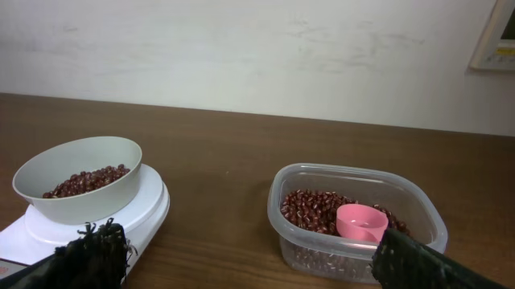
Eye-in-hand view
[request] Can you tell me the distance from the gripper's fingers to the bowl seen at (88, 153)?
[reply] 31.8 cm
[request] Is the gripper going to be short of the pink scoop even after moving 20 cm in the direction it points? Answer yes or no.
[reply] No
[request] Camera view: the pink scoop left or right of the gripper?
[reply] Right
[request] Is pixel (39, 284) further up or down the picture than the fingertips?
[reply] Down
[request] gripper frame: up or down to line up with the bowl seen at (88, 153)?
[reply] Down
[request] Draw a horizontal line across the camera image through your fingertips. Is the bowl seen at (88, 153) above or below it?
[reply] Above
